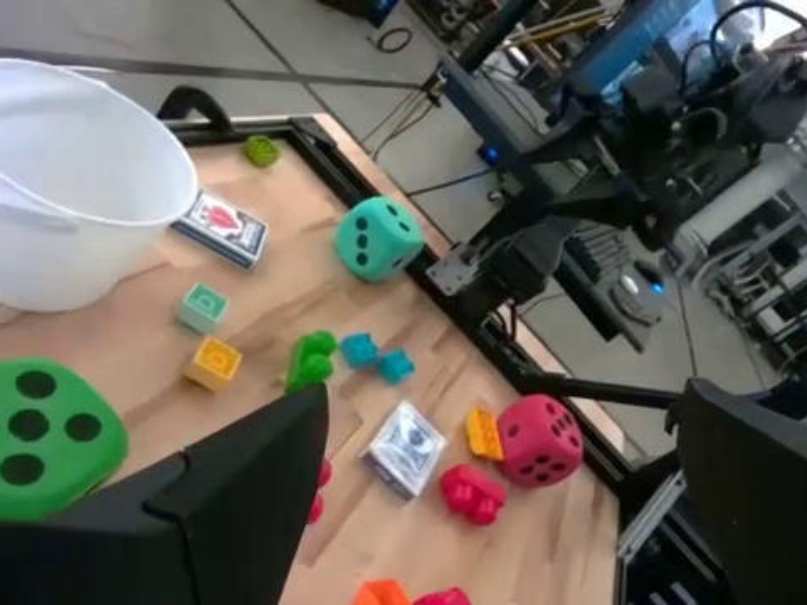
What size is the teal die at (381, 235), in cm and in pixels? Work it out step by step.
Physical span: about 10.6 cm
Endpoints: (348, 269), (406, 211)
Span in pixels = sqrt((406 - 348)^2 + (269 - 211)^2) = 82 px
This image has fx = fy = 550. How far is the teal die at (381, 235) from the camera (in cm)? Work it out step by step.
Distance from the camera = focal length * physical span / span in pixels = 550 * 10.6 / 82 = 71.1 cm
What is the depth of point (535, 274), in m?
0.72
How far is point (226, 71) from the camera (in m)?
2.79
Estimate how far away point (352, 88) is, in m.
3.75
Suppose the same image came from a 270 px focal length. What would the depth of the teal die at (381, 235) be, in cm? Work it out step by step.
Distance from the camera = focal length * physical span / span in pixels = 270 * 10.6 / 82 = 34.9 cm
